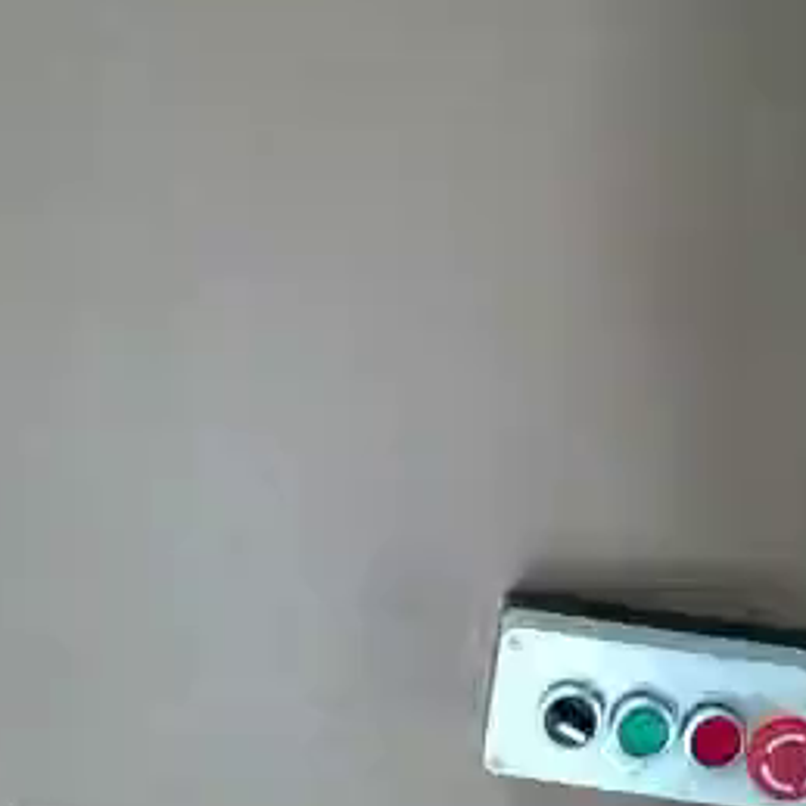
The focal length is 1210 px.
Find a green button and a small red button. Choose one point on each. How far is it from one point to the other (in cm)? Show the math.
Green button: at (645, 726), depth ≈ 54.4 cm
Small red button: at (791, 754), depth ≈ 53.7 cm
Difference in the image plane ≈ 6.5 cm
Depth difference = 54.4 - 53.7 = 0.7 cm
Distance = √(difference in the image plane² + depth difference²) = √(6.5² + 0.7²) = 6.5 cm
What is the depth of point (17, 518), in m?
0.609
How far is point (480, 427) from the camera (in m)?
0.602
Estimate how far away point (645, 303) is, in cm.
59.3
